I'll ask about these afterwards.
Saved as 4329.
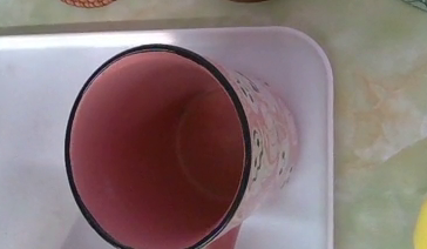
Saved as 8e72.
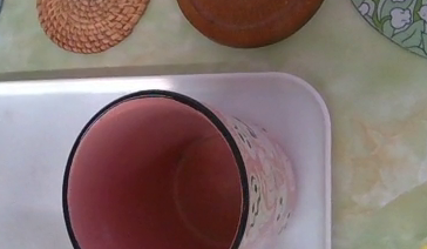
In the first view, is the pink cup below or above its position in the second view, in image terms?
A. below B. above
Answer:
B. above
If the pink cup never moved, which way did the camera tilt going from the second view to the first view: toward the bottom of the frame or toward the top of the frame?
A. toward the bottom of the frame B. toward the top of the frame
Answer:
A. toward the bottom of the frame
